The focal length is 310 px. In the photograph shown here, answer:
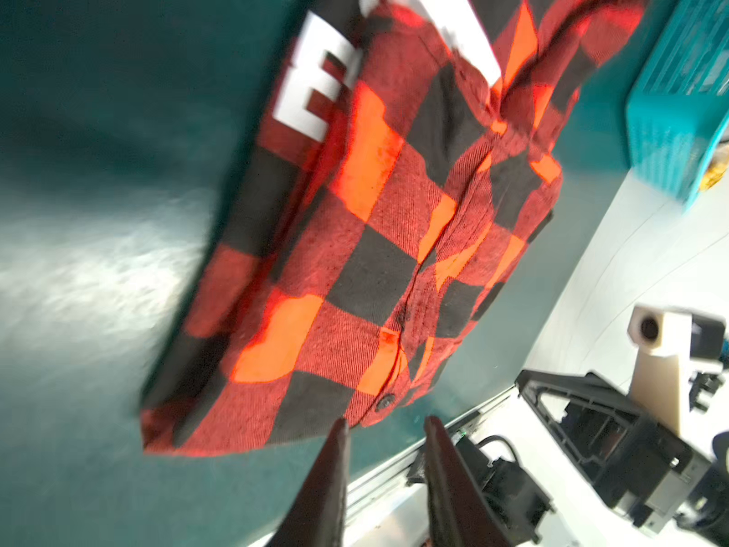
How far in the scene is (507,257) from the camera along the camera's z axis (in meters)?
0.210

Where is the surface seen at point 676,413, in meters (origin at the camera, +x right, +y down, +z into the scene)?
(0.235, 0.098, 0.213)

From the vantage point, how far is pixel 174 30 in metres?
0.092

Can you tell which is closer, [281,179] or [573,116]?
[281,179]

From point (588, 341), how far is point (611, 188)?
11.37 inches

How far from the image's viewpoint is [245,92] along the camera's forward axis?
0.360ft

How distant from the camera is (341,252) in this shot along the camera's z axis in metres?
0.138

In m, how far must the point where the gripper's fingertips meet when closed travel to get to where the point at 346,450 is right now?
0.015

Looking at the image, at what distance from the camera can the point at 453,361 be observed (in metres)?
0.361

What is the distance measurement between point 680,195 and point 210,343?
2.168 ft

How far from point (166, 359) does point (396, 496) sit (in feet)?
1.409

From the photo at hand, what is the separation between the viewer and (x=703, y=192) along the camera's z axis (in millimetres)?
478

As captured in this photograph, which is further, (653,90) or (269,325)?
(653,90)

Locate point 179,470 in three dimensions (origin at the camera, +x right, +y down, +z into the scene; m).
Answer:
(-0.097, 0.097, 0.172)

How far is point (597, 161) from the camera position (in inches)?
14.95

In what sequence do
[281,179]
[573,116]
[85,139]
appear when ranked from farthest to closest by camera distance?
1. [573,116]
2. [281,179]
3. [85,139]

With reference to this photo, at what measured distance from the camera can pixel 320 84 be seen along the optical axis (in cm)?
11.4

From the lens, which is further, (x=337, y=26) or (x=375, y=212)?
(x=375, y=212)

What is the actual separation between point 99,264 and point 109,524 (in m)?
0.132

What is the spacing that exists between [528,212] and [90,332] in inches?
8.96

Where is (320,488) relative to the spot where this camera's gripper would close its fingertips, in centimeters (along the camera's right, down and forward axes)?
(-1.6, -0.4, -2.5)

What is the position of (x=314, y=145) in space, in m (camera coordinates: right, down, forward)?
(-0.019, -0.048, 0.123)

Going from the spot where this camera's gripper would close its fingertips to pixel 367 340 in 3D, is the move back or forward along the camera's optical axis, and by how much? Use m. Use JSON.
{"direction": "forward", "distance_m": 0.073}

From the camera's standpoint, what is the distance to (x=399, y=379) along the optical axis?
0.192 metres

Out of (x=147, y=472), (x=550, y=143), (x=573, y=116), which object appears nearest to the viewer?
(x=147, y=472)

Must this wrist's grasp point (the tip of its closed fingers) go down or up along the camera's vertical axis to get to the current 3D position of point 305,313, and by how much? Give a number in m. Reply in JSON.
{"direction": "up", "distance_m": 0.032}

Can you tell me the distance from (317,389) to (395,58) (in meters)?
0.148
